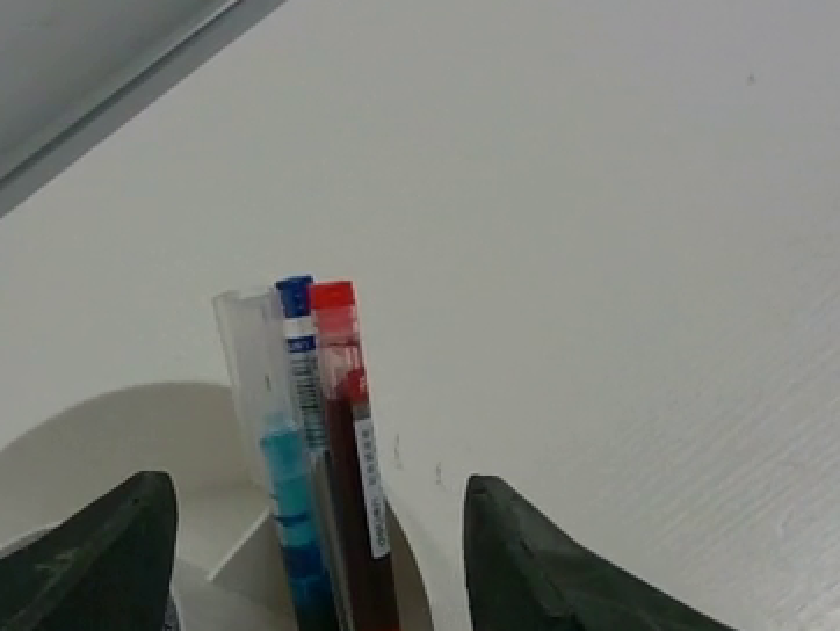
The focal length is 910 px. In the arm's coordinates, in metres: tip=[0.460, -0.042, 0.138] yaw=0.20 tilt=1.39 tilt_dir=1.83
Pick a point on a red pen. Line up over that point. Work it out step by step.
Red pen: pixel (360, 511)
Spot straight below the gripper: (397, 573)
Gap right in the picture ~ -0.005 m
Gap up in the picture ~ 0.011 m
Picture right, in the arm's axes = (cos(yaw), sin(yaw)) = (cos(0.20), sin(0.20)) = (0.980, 0.199)
Picture up, in the arm's axes = (-sin(yaw), cos(yaw)) = (-0.199, 0.980)
Move = gap right * picture right + gap up * picture up = -0.005 * (0.980, 0.199) + 0.011 * (-0.199, 0.980) = (-0.007, 0.010) m
New position = tip + move = (0.460, -0.042) + (-0.007, 0.010) = (0.453, -0.032) m
Distance to move = sqrt((-0.007)**2 + 0.010**2) = 0.012 m
Lined up before the move (within 0.02 m)? 0.012 < 0.02, so yes
